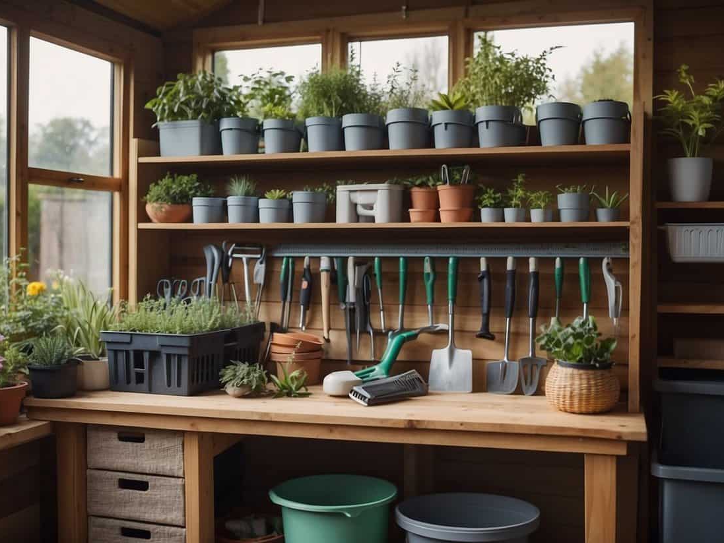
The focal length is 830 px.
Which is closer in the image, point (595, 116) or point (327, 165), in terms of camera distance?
point (595, 116)

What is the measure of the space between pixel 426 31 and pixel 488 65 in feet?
1.47

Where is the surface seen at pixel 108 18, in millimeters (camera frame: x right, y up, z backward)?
(-1026, 1026, -3361)

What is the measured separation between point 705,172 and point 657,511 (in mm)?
1265

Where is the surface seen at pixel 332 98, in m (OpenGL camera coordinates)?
(-0.11, 0.66, -3.18)

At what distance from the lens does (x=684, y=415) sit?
2.89 m

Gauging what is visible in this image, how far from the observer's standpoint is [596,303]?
3143 millimetres

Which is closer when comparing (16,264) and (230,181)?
(16,264)

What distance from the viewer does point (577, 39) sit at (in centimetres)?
320

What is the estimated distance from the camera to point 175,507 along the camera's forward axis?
2.81 meters

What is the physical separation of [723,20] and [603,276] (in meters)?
1.02

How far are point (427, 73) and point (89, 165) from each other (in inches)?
55.7

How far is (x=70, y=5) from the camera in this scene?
3.19 m

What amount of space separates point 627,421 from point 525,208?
94 centimetres

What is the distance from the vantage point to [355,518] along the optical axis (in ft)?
9.20

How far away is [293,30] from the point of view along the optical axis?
3.46 metres

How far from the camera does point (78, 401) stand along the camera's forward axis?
2.83 m

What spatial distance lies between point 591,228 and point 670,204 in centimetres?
30

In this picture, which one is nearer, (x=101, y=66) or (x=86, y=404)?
(x=86, y=404)

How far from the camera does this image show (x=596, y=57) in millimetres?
3174

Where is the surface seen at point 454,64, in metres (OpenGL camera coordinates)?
(0.37, 0.82, -3.29)
